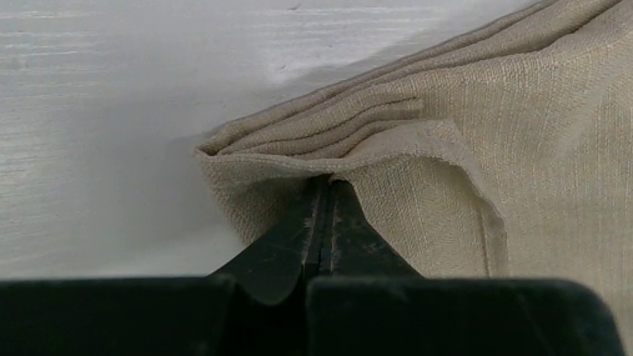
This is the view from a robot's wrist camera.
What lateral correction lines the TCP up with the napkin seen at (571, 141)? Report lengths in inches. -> It's 3.4 inches right.
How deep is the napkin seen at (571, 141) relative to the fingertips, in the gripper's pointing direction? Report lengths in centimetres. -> 2.7 centimetres forward.
